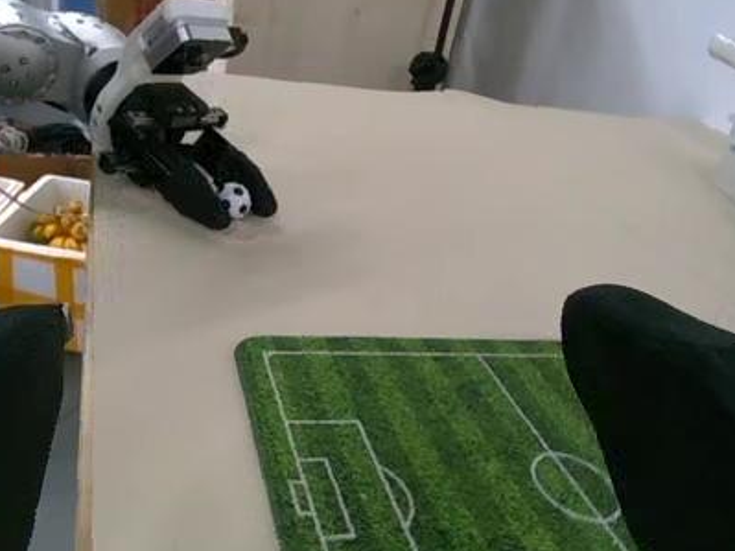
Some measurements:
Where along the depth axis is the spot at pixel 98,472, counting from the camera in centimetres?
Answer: 23.6
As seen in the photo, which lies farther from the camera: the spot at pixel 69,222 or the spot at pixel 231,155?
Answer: spot at pixel 69,222
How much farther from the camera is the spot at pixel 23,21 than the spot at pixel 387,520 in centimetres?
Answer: 19.4
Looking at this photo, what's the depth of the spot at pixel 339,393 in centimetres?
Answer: 30.3
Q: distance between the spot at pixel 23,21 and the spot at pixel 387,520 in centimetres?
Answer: 38.3
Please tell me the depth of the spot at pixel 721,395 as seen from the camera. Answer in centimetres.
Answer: 7.4
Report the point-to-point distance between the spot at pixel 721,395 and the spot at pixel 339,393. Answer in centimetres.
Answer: 23.7
